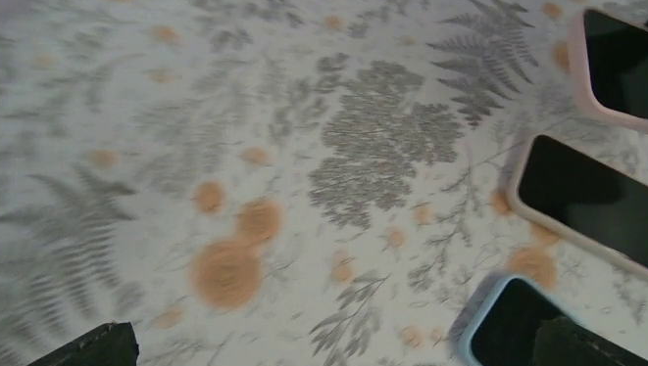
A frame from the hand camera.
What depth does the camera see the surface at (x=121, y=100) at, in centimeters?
Estimated at 31.8 cm.
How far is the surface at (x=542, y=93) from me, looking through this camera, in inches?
Around 14.7 in.
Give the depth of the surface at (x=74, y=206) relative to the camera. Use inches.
Close to 11.2 in.
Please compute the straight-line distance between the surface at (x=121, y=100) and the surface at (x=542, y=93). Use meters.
Roughly 0.351 m in a straight line.
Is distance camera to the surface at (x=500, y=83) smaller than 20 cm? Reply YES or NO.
NO
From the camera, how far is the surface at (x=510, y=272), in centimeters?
30.8 cm.
